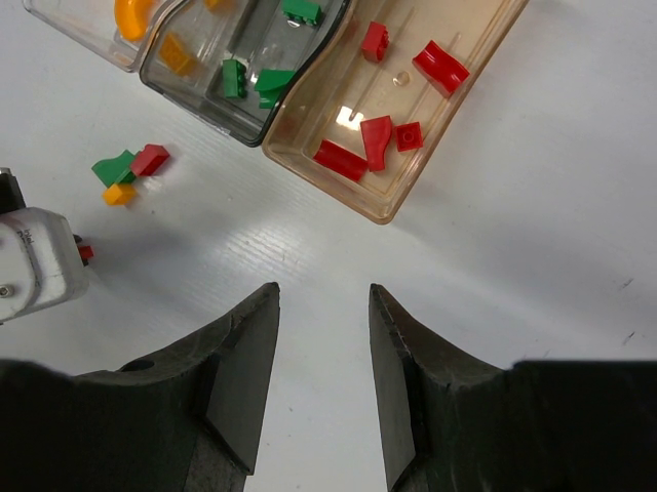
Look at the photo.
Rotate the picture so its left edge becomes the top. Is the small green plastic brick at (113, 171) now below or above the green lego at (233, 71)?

above

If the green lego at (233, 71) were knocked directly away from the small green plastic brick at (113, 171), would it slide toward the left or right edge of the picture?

right

